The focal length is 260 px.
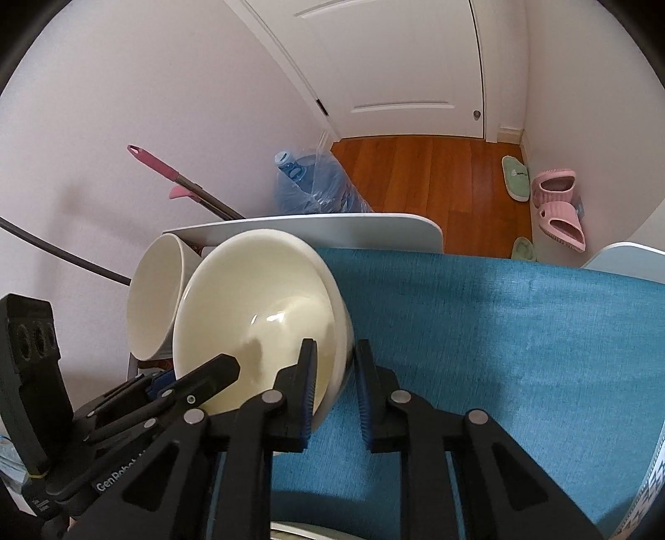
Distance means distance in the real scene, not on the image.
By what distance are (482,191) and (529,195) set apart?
0.205 metres

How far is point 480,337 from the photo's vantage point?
114mm

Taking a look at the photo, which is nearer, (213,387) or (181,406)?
(181,406)

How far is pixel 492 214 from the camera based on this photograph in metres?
0.809

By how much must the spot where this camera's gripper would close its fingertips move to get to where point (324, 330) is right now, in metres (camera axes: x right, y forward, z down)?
(-0.005, 0.018, -0.008)

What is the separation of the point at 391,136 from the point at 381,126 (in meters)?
0.071

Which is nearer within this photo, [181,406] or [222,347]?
[181,406]

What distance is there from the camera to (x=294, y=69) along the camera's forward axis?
0.799 meters

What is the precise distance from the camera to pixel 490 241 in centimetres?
78.4

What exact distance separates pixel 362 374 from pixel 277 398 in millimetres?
33

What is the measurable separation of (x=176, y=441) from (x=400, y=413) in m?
0.066

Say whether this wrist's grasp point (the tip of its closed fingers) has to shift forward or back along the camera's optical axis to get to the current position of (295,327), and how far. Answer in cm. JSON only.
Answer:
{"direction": "forward", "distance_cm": 2.7}

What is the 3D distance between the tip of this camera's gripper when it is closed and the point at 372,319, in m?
0.029

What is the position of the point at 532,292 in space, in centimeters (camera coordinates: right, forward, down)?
(10.9, 10.7, 0.5)

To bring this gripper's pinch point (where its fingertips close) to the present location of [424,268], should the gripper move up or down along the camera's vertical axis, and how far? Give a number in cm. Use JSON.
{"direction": "up", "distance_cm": 4.4}

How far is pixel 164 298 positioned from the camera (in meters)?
0.209

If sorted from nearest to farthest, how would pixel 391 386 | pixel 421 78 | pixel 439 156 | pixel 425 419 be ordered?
pixel 425 419 → pixel 391 386 → pixel 421 78 → pixel 439 156

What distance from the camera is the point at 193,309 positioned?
14.1 centimetres

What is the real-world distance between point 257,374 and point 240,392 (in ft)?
0.057

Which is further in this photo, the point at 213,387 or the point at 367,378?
the point at 213,387

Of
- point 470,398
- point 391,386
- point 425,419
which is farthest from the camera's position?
point 470,398

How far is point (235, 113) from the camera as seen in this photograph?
0.683 m

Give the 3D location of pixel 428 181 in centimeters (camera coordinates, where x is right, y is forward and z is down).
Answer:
(40.3, 95.4, -42.1)

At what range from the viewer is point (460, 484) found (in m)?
0.049

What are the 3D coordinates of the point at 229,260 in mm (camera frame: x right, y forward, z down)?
(-60, 142, -13)

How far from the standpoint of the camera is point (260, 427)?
60 millimetres

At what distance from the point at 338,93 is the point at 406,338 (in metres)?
1.177
